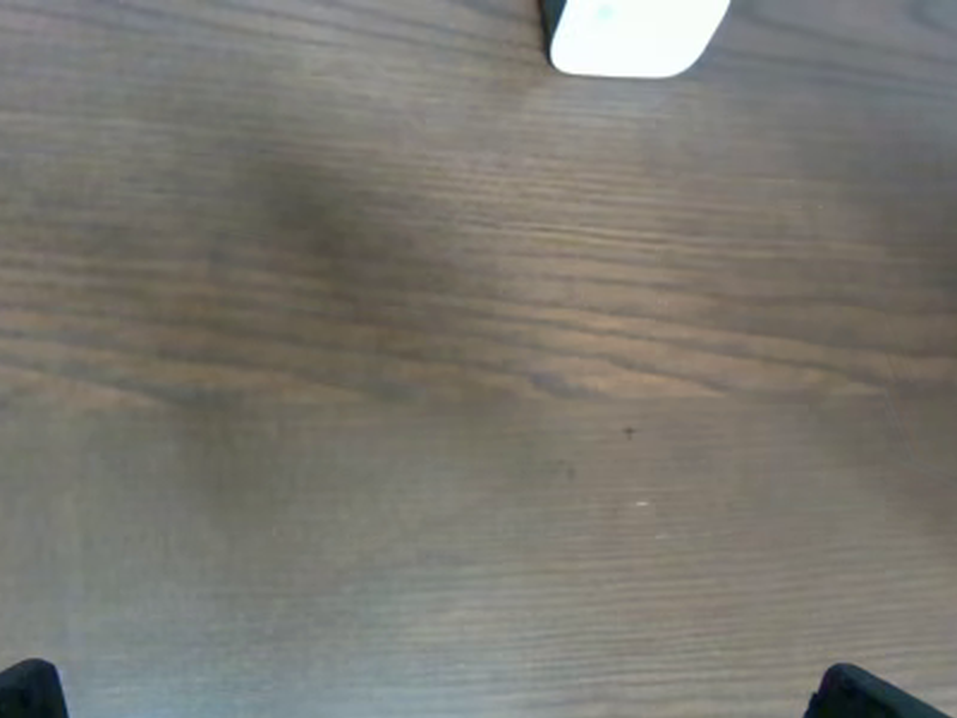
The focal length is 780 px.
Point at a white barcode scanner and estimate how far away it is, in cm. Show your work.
Pixel: (668, 39)
Opposite edges: (551, 39), (709, 39)
Apparent span = 709 - 551 = 158 px
Physical span ~ 8.7 cm
Distance from the camera = focal length * physical span / apparent span = 780 * 8.7 / 158 = 42.9 cm
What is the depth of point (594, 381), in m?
0.383
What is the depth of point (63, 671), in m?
0.302
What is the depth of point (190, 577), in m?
0.321
